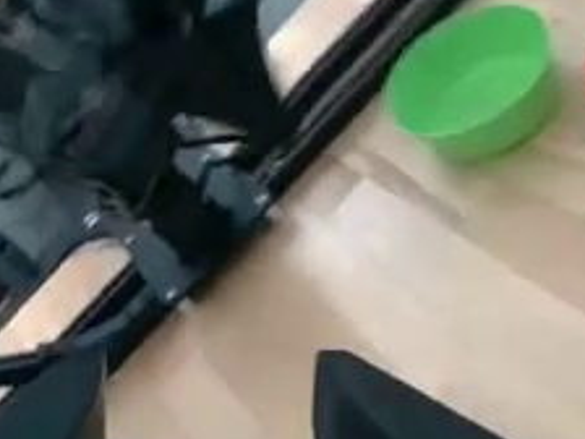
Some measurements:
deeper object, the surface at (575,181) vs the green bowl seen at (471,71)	The green bowl seen at (471,71)
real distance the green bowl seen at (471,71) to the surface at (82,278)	406 mm
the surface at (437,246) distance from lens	614 mm
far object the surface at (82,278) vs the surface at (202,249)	The surface at (82,278)
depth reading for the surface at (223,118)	445 mm
